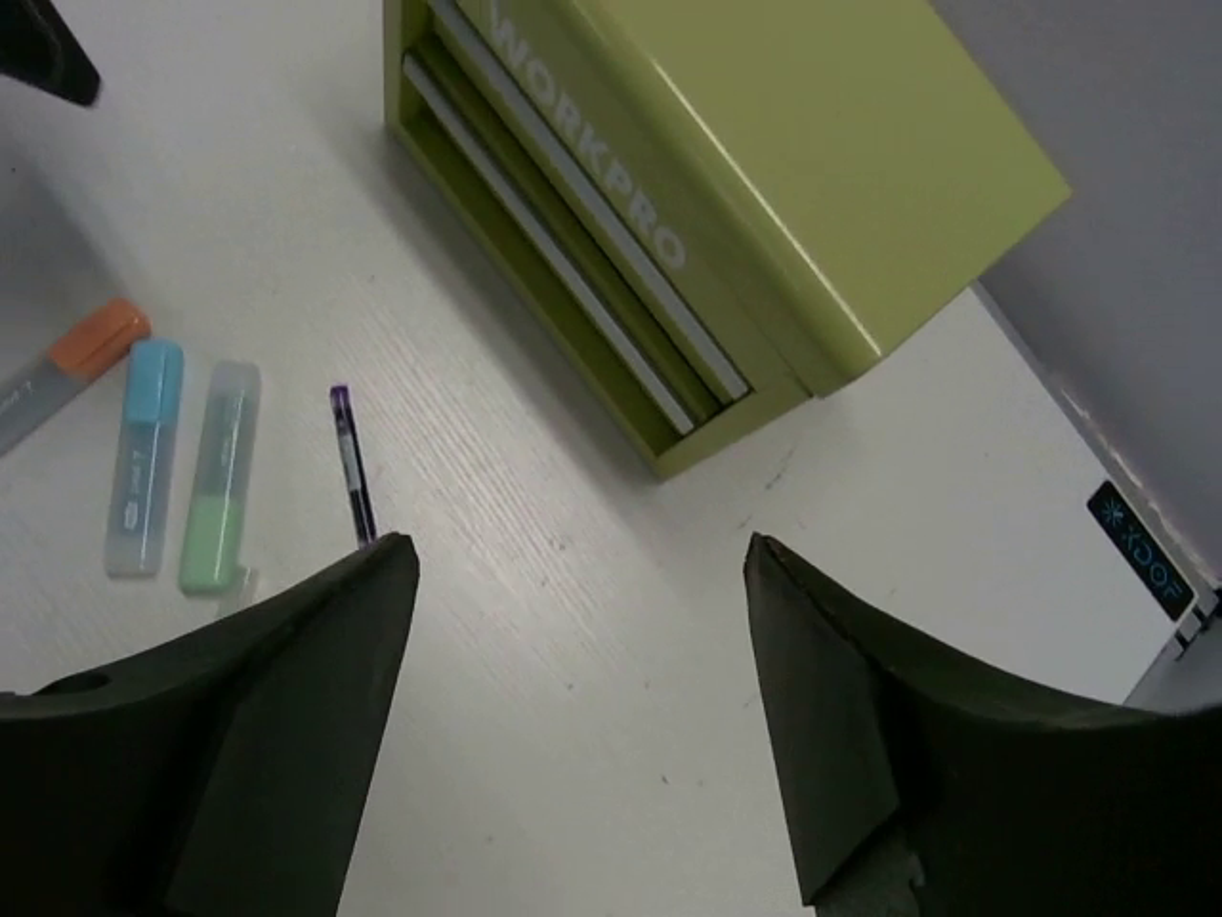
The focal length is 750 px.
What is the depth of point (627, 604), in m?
0.43
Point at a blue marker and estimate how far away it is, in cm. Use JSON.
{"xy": [155, 371], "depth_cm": 37.2}
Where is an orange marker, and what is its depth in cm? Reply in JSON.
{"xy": [100, 339], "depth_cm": 36.6}
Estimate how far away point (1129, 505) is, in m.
0.55
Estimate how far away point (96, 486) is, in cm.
36.8
